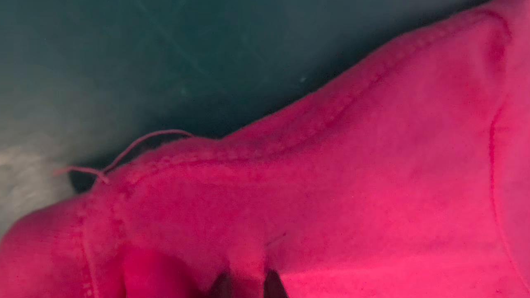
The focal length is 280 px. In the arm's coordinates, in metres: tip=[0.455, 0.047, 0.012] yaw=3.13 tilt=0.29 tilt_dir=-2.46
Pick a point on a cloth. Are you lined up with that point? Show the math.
Cloth: pixel (436, 198)
Spot straight below the gripper: (243, 282)
Offset right in the image ≈ 0.080 m
Offset up in the image ≈ 0.017 m
Image right, in the arm's axes = (cos(yaw), sin(yaw)) = (cos(3.13), sin(3.13)) = (-1.000, 0.012)
Image up, in the arm's axes = (-sin(yaw), cos(yaw)) = (-0.012, -1.000)
Move = offset right × image right + offset up × image up = 0.080 × (-1.000, 0.012) + 0.017 × (-0.012, -1.000) = (-0.080, -0.016) m
Goal = tip + move = (0.455, 0.047) + (-0.080, -0.016) = (0.375, 0.031) m
Length of the move = √((-0.080)² + (-0.016)²) = 0.082 m
Lined up (within 0.02 m)? 0.082 ≥ 0.02, so no
